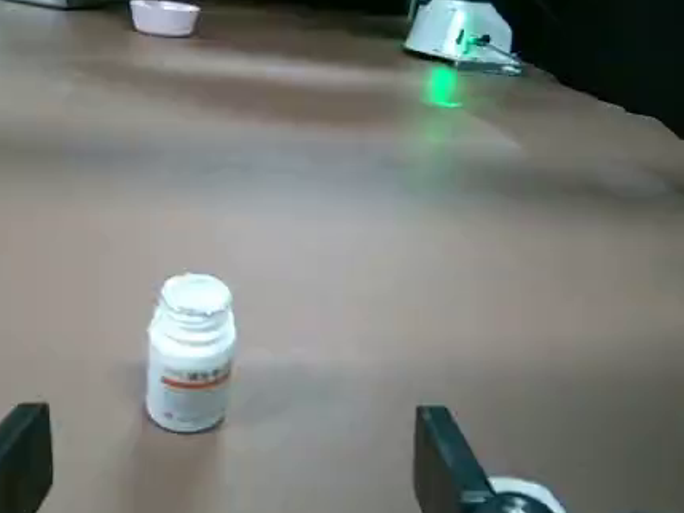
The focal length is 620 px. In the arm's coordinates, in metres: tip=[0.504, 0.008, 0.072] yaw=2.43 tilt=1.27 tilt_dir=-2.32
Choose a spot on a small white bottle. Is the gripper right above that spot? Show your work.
Small white bottle: at (193, 319)
Going straight down, the gripper lands: below the image
Error right in the image ≈ -0.018 m
Error up in the image ≈ 0.070 m
Image right, in the arm's axes = (cos(yaw), sin(yaw)) = (cos(2.43), sin(2.43)) = (-0.757, 0.653)
Image up, in the arm's axes = (-sin(yaw), cos(yaw)) = (-0.653, -0.757)
Move = error right * image right + error up * image up = -0.018 * (-0.757, 0.653) + 0.070 * (-0.653, -0.757) = (-0.032, -0.065) m
Goal = tip + move = (0.504, 0.008) + (-0.032, -0.065) = (0.472, -0.057) m
Length of the move = sqrt((-0.032)^2 + (-0.065)^2) = 0.072 m
Lined up (within 0.02 m)? 0.072 >= 0.02, so no
